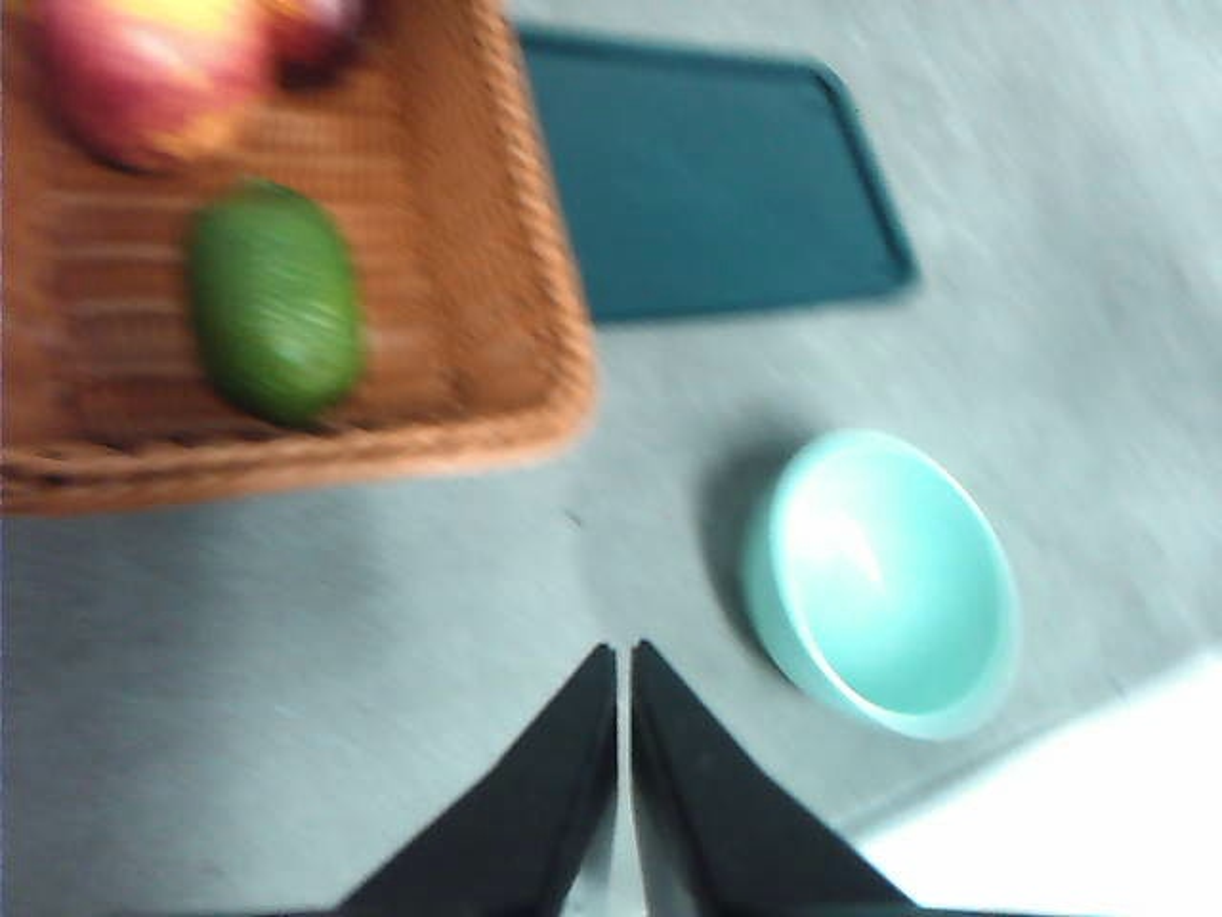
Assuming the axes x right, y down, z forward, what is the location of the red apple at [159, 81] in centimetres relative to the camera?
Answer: -14.5, -11.8, 27.1
